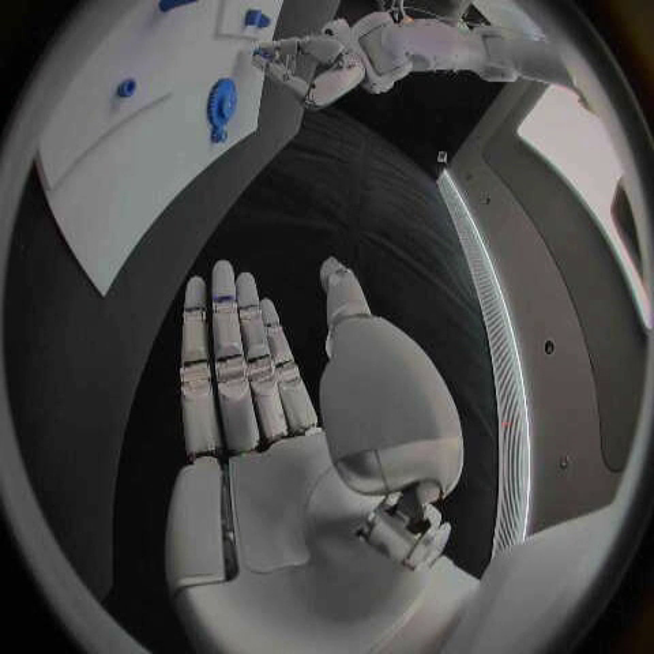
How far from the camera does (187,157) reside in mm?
157

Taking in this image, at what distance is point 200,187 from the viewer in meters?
0.214

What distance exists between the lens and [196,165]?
0.183 m

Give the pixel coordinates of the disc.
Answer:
(221, 101)
